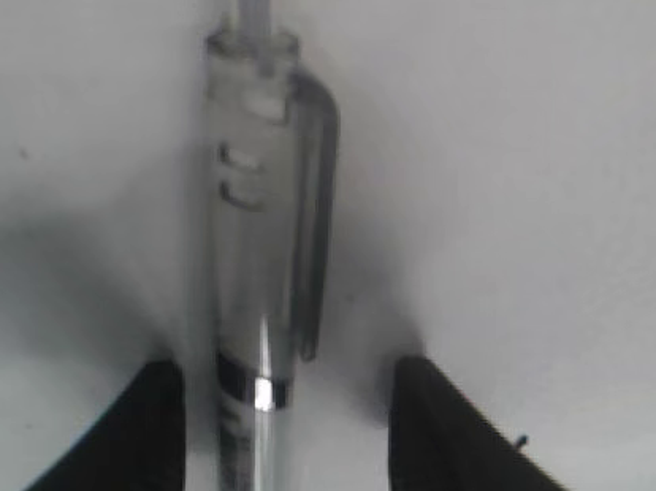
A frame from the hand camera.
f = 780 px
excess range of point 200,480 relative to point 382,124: 31 millimeters
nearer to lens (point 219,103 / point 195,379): Point 219,103
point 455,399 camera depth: 105 millimeters
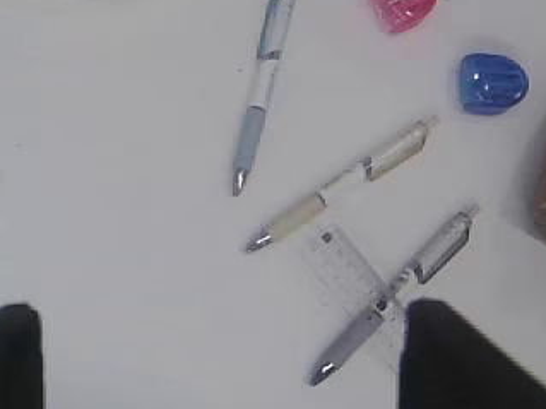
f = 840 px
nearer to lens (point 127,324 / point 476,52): Point 127,324
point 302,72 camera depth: 522 millimeters
